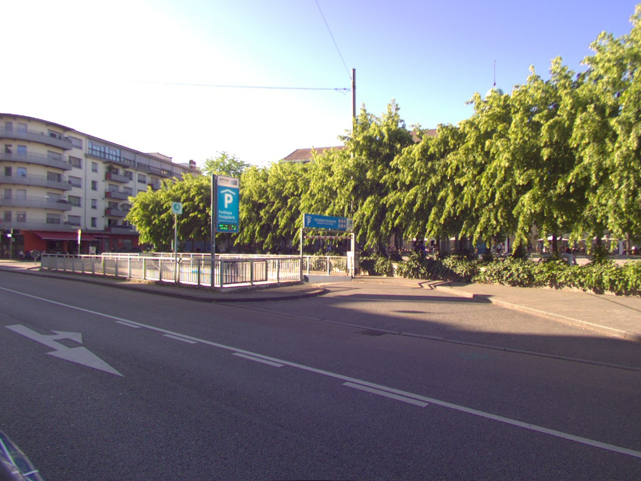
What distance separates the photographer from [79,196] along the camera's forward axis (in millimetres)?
59036

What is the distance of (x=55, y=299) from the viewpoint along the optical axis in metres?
12.2

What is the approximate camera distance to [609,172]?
12.3 metres

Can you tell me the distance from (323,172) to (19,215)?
160 ft

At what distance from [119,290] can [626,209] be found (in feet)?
56.8

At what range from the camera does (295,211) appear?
26.2 meters

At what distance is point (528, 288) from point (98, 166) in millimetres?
65726

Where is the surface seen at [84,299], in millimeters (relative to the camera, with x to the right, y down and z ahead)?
(-7377, 1779, 12400)

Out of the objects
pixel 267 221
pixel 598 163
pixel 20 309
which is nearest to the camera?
pixel 20 309

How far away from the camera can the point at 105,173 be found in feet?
210

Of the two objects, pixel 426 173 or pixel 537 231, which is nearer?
pixel 537 231

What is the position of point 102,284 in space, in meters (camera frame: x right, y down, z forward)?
(-9.27, 1.83, 16.90)

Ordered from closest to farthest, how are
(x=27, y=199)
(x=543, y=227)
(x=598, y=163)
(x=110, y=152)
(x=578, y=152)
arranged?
(x=598, y=163)
(x=578, y=152)
(x=543, y=227)
(x=27, y=199)
(x=110, y=152)

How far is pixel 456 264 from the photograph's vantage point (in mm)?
16654

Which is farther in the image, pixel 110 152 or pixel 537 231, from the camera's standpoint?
pixel 110 152

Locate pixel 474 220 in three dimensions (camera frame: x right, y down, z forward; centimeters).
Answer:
(600, -77, 1559)

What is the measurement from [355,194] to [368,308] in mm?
9872

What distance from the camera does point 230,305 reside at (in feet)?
37.7

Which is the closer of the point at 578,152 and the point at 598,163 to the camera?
the point at 598,163

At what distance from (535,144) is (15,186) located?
197ft

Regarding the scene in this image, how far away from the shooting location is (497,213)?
14925 mm

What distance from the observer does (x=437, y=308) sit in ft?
35.0

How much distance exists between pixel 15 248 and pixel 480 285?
58374mm
